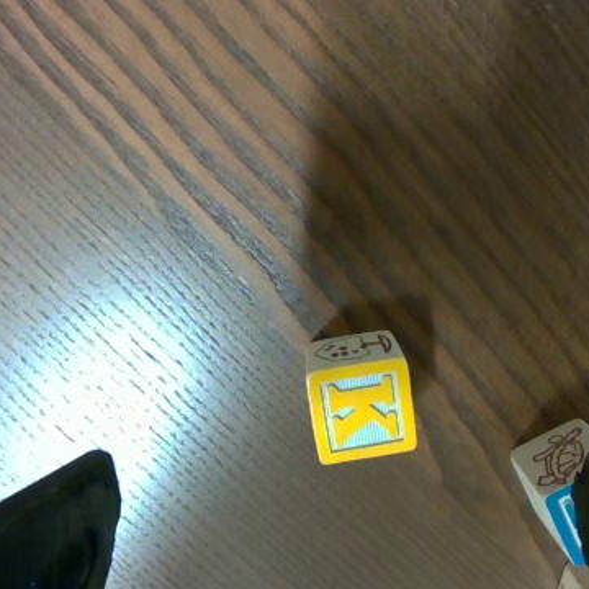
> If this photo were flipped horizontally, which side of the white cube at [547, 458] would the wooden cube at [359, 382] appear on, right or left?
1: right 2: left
1
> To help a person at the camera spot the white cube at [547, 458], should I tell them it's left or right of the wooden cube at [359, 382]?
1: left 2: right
2
